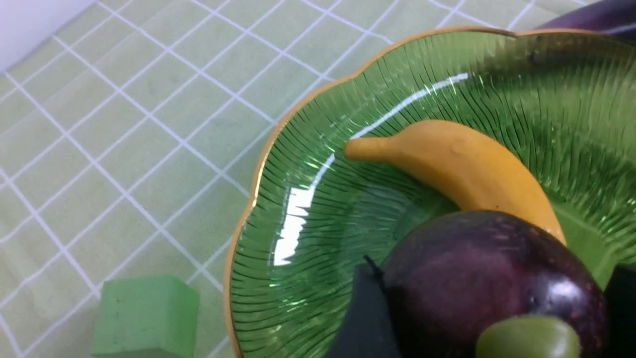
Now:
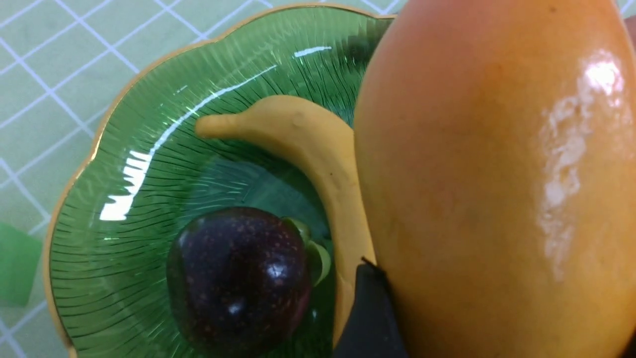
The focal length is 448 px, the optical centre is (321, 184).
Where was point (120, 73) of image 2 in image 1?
[249, 119]
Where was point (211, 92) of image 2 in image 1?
[368, 127]
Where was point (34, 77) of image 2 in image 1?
[166, 129]
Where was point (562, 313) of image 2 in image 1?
out of view
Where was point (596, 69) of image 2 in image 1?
out of view
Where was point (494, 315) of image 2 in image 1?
out of view
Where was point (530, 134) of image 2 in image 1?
out of view
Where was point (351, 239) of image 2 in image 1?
hidden
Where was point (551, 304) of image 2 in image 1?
out of view
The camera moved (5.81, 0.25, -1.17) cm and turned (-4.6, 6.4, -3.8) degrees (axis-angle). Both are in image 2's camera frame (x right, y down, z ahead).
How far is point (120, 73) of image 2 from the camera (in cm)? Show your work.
Match in image 1: (249, 119)
Lens distortion: small
Corrected for the turn = (249, 119) rotated by (4.6, -6.4, 3.8) degrees = (201, 73)
Shift in x = 201 − 120 = 81 px
Pixels from centre = 201 − 321 = -120 px
Depth = (focal length × move right − pixels from centre × move ahead) ÷ shift = (448 × 5.81 − (-120) × (-1.17)) ÷ 81 = (2602.88 − 140.4) ÷ 81 = 2462.48 ÷ 81 = 30.4 cm
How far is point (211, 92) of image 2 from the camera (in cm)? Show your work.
Match in image 1: (368, 127)
Lens distortion: small
Corrected for the turn = (368, 127) rotated by (4.6, -6.4, 3.8) degrees = (323, 92)
Shift in x = 323 − 211 = 112 px
Pixels from centre = 323 − 321 = 2 px
Depth = (focal length × move right − pixels from centre × move ahead) ÷ shift = (448 × 5.81 − 2 × (-1.17)) ÷ 112 = (2602.88 − (-2.34)) ÷ 112 = 2605.22 ÷ 112 = 23.3 cm
